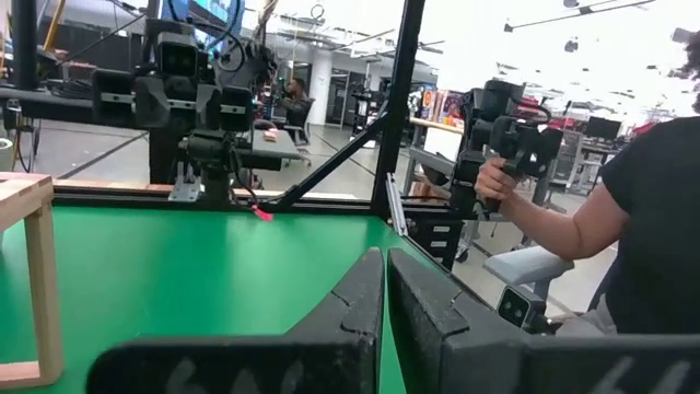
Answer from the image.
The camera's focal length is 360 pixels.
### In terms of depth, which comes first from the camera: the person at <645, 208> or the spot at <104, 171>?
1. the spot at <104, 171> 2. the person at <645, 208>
2.

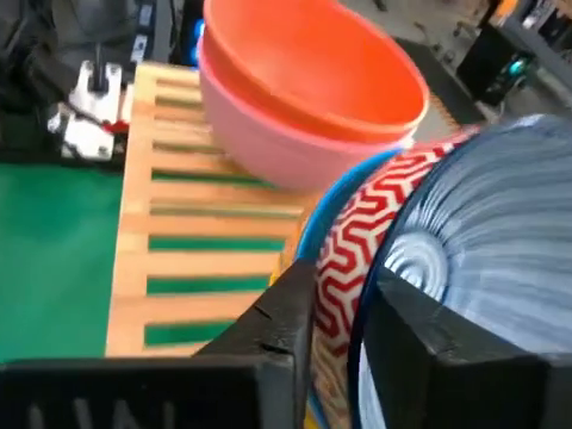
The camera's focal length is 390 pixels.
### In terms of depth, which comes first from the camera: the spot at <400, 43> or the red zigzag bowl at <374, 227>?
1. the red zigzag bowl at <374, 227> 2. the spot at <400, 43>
1.

